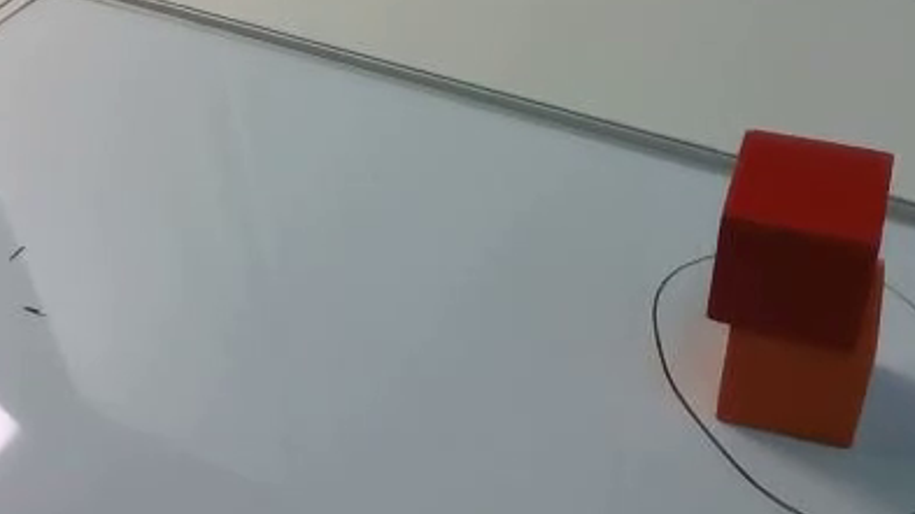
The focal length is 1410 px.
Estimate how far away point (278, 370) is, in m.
0.555
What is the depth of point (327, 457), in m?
0.520
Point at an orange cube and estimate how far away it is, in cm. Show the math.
Pixel: (795, 389)
Edges: (733, 329), (874, 358)
Apparent size = √((874 - 733)² + (358 - 329)²) = 144 px
Actual size ≈ 4.7 cm
Depth = focal length × actual size / apparent size = 1410 × 4.7 / 144 = 46.0 cm
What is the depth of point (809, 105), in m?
0.683
